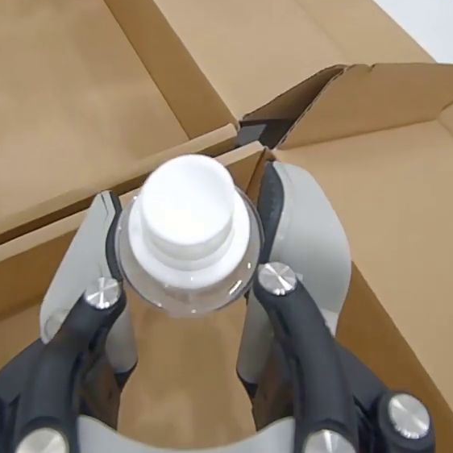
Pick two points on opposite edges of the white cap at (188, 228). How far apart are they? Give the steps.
True size ≈ 3.2 cm
Edge pixels: (158, 168), (216, 283)
Size in pixels = √((216 - 158)² + (283 - 168)²) = 129 px
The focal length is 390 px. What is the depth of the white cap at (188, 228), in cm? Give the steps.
Distance from the camera = focal length × true size / size in pixels = 390 × 3.2 / 129 = 9.7 cm
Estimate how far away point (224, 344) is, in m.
0.234
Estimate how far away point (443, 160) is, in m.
0.293
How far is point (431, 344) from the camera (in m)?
0.180
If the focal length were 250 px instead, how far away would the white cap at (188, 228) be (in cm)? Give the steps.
Distance from the camera = focal length × true size / size in pixels = 250 × 3.2 / 129 = 6.2 cm
